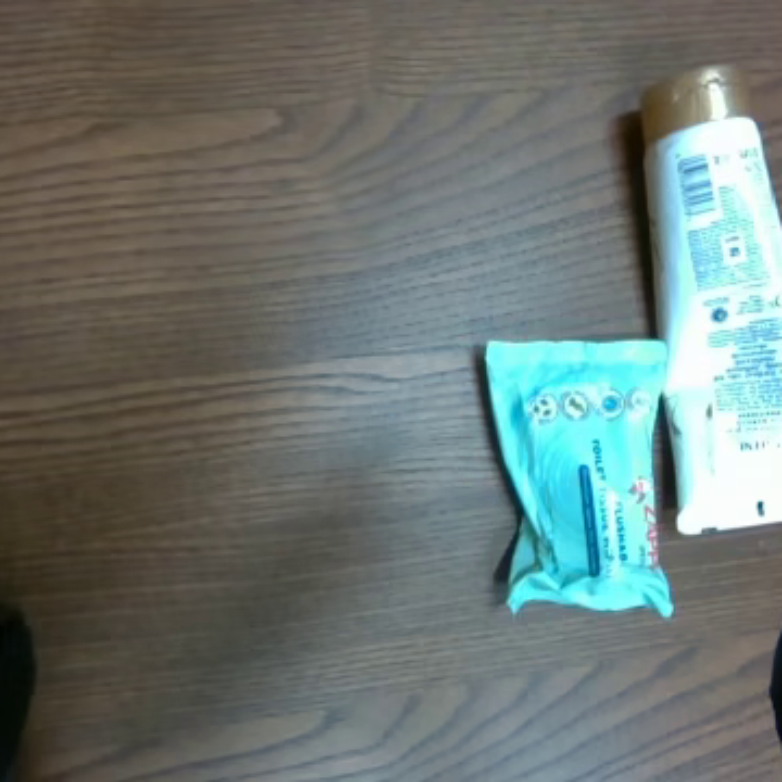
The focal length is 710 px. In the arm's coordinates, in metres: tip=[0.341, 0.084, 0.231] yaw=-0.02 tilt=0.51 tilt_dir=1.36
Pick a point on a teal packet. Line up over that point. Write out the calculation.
Teal packet: pixel (574, 389)
Spot straight below the gripper: (334, 487)
Error right in the image: about 0.108 m
Error up in the image: about 0.047 m
Image right, in the arm's axes = (cos(yaw), sin(yaw)) = (cos(-0.02), sin(-0.02)) = (1.000, -0.020)
Image up, in the arm's axes = (-sin(yaw), cos(yaw)) = (0.020, 1.000)
Move = error right * image right + error up * image up = 0.108 * (1.000, -0.020) + 0.047 * (0.020, 1.000) = (0.109, 0.045) m
Target = tip + move = (0.341, 0.084) + (0.109, 0.045) = (0.450, 0.129) m
Length of the move = sqrt(0.109^2 + 0.045^2) = 0.118 m
Lined up before moving (within 0.02 m)? 0.118 >= 0.02, so no
